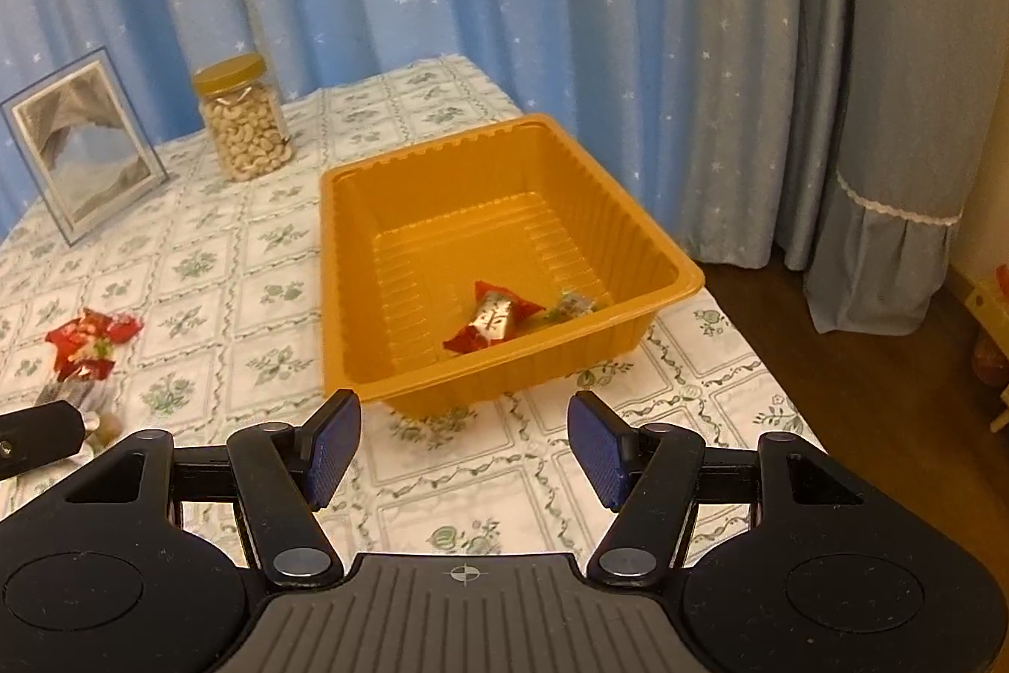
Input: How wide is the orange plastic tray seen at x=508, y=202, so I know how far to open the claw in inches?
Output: 8.4in
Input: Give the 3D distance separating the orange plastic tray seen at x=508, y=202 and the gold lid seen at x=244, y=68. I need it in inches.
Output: 14.1in
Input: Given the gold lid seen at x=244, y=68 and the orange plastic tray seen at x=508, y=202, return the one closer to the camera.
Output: The orange plastic tray
